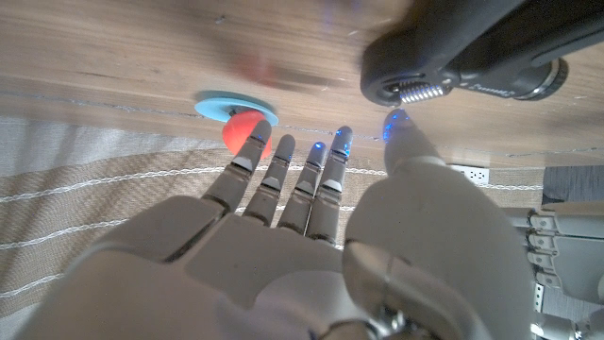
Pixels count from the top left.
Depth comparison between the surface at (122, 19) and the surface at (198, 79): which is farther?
The surface at (198, 79)
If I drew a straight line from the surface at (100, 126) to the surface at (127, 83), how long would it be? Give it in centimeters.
40.8 centimetres
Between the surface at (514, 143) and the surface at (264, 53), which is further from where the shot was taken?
The surface at (514, 143)
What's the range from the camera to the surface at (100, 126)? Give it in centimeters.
49.3 centimetres
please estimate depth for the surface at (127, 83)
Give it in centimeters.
21.5 centimetres
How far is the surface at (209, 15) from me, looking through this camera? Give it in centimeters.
11.0 centimetres
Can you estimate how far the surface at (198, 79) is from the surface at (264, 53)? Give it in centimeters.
8.7 centimetres
